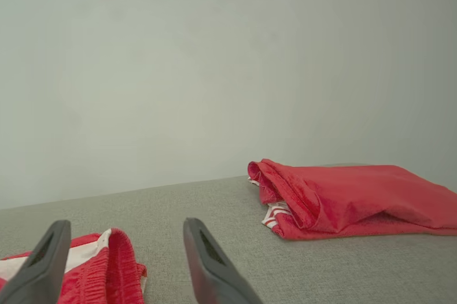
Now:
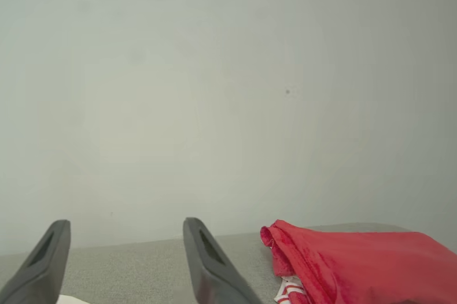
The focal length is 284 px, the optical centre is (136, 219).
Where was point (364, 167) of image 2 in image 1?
[345, 115]
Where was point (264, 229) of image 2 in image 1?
[251, 164]
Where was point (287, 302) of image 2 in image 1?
[273, 223]
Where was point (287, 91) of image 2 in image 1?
[273, 36]
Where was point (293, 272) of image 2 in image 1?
[278, 198]
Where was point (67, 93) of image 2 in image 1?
[51, 40]
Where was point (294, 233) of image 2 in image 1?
[280, 167]
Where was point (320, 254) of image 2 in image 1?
[304, 180]
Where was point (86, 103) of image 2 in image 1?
[71, 50]
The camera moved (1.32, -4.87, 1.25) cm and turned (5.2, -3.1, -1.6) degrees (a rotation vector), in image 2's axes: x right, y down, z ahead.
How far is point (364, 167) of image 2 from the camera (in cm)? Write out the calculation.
Same point in image 1: (345, 115)
Lens distortion: too large to triangulate
Depth ~ 56.1 cm
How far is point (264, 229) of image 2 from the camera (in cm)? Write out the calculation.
Same point in image 1: (251, 164)
Lens distortion: small
Corrected for the turn = (251, 164) rotated by (-5.2, 3.1, 1.6) degrees = (269, 193)
Parallax in y = 193 - 229 = -36 px
Pixels from centre = 193 - 219 = -26 px
Depth = (focal length * move down - pixels from centre * move ahead) / parallax = (284 * (-4.87) - (-26) * 1.25) / (-36) = (-1383.08 - (-32.5)) / (-36) = -1350.58 / (-36) = 37.5 cm
